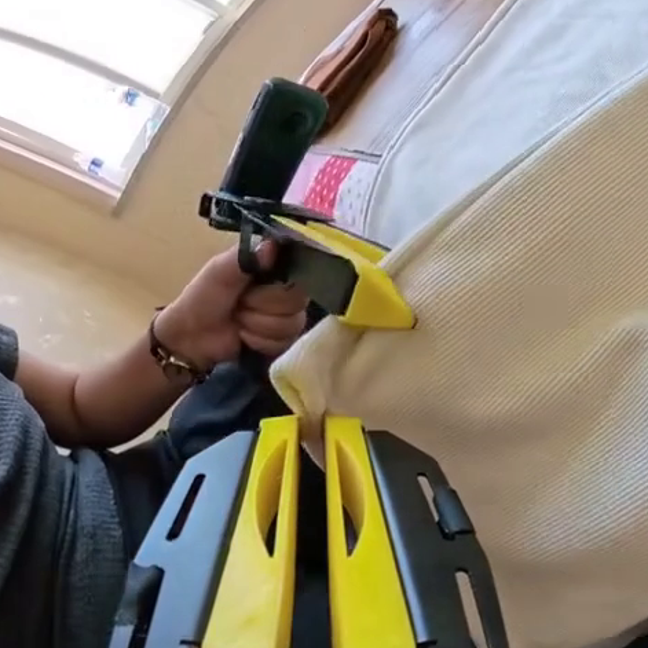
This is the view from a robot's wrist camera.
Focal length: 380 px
estimated 3D distance, the spot at <358, 603> to the spot at <156, 285> (cm): 165
farther object (the spot at <358, 603> | the spot at <156, 285>): spot at <156, 285>
camera depth of the spot at <58, 175> (cm): 123
dist the spot at <58, 175> to the spot at <191, 621> (cm): 165
the spot at <311, 187> observed depth (cm): 59
